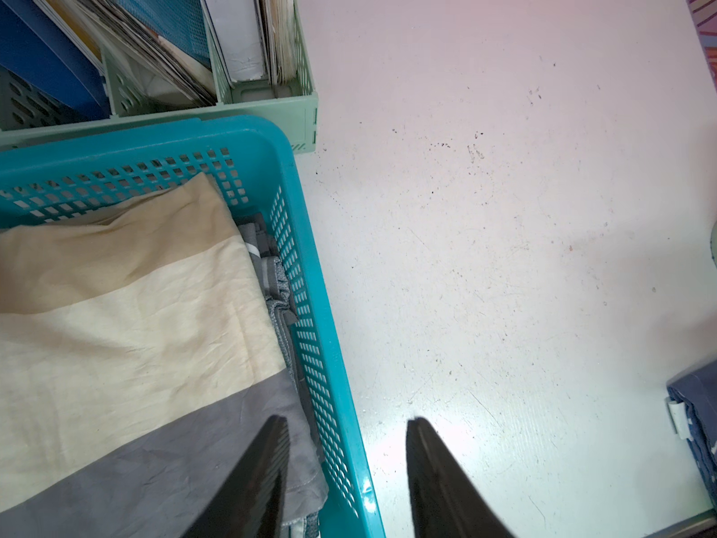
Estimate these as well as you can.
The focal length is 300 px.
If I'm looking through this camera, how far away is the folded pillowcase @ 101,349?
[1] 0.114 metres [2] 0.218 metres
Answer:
[2] 0.218 metres
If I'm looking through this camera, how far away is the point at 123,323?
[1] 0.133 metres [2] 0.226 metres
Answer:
[2] 0.226 metres
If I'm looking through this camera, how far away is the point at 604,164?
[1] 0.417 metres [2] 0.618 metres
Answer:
[1] 0.417 metres
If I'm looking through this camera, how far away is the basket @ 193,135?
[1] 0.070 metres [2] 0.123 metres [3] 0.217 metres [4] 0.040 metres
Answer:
[3] 0.217 metres
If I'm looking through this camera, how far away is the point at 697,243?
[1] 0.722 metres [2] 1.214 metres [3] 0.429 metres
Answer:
[3] 0.429 metres
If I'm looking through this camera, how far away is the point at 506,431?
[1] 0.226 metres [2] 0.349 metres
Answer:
[2] 0.349 metres
